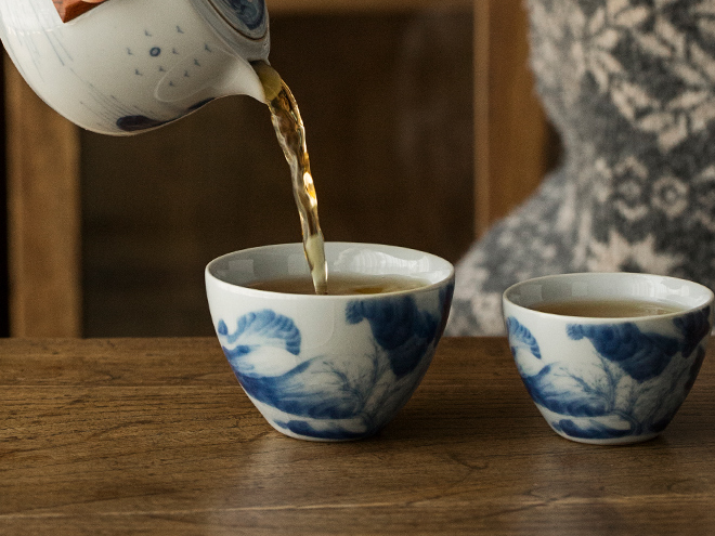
**Question:** Does the teacup at column 328, row 336 measure less than 4 cm from side to side?
**Answer:** no

**Question:** What is the real-world size of the cup rim at column 328, row 297 at its longest (cm)? Use a full sentence.
**Answer:** The estimate for the length of the cup rim at column 328, row 297 is 7.3 cm.

**Question:** Please give distance of the cup rim at column 328, row 297 from the teacup at column 328, row 336. Give it in cm. Use a full sentence.
**Answer:** The vector from the cup rim at column 328, row 297 to the teacup at column 328, row 336 has a length of 1.1 cm.

